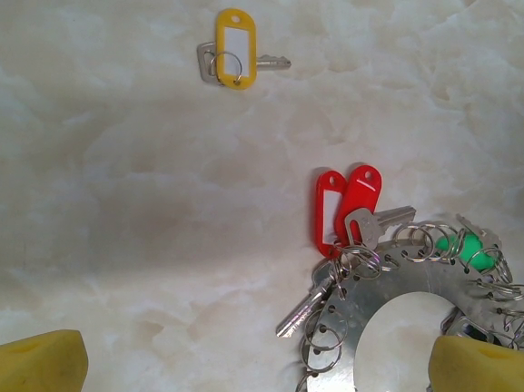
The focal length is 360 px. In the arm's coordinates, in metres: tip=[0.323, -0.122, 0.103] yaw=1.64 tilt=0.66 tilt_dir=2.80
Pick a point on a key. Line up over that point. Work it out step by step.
Key: at (373, 224)
Going straight down, the gripper lands at: (205, 313)
Gap right in the picture ~ 0.095 m
Gap up in the picture ~ 0.049 m
Picture right, in the arm's axes = (cos(yaw), sin(yaw)) = (cos(1.64), sin(1.64)) = (-0.069, 0.998)
Picture up, in the arm's axes = (-sin(yaw), cos(yaw)) = (-0.998, -0.069)
Move = gap right * picture right + gap up * picture up = 0.095 * (-0.069, 0.998) + 0.049 * (-0.998, -0.069) = (-0.055, 0.091) m
New position = tip + move = (0.323, -0.122) + (-0.055, 0.091) = (0.268, -0.031) m
Length of the move = sqrt((-0.055)**2 + 0.091**2) = 0.106 m
Already lined up (within 0.02 m)? 0.106 >= 0.02, so no
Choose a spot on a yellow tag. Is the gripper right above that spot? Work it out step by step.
Yellow tag: at (236, 26)
Going straight down, the gripper lands at: (205, 313)
Gap right in the picture ~ 0.012 m
Gap up in the picture ~ 0.157 m
Picture right, in the arm's axes = (cos(yaw), sin(yaw)) = (cos(1.64), sin(1.64)) = (-0.069, 0.998)
Picture up, in the arm's axes = (-sin(yaw), cos(yaw)) = (-0.998, -0.069)
Move = gap right * picture right + gap up * picture up = 0.012 * (-0.069, 0.998) + 0.157 * (-0.998, -0.069) = (-0.158, 0.001) m
New position = tip + move = (0.323, -0.122) + (-0.158, 0.001) = (0.165, -0.121) m
Length of the move = sqrt((-0.158)**2 + 0.001**2) = 0.158 m
Lined up (within 0.02 m)? 0.158 >= 0.02, so no
